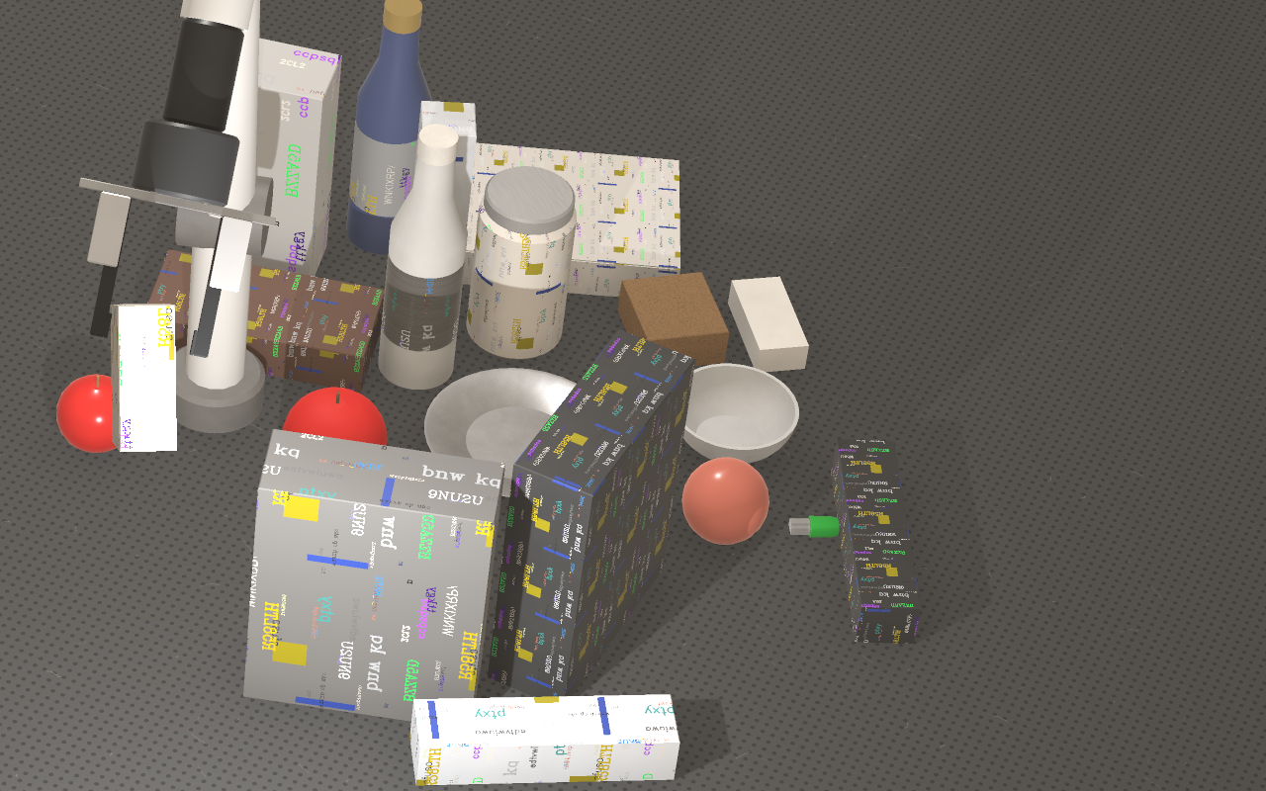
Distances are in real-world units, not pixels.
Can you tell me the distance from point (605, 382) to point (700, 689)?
25.1cm

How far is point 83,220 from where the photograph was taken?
3.52 metres

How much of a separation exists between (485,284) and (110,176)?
366mm

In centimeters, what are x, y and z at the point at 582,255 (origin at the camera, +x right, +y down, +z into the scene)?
(-4.1, -11.3, 349.8)

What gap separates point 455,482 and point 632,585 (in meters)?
0.24

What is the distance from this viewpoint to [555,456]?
9.988 ft

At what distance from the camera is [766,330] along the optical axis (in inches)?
136.57

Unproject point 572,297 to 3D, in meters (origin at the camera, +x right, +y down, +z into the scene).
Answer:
(-0.050, -0.080, 3.512)

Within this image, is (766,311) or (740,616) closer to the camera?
(740,616)

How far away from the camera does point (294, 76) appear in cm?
336.7

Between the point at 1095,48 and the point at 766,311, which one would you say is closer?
the point at 766,311

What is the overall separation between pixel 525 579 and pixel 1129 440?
0.60 meters

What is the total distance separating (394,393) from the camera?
340.0 cm

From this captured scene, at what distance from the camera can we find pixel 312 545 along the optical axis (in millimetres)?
3027

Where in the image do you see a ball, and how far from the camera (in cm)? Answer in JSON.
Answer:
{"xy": [725, 500], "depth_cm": 326.5}

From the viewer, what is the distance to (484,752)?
3.07 m

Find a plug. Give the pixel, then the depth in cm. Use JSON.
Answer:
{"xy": [815, 526], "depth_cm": 331.8}

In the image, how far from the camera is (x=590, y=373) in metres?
3.12

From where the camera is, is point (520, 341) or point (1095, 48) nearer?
point (520, 341)
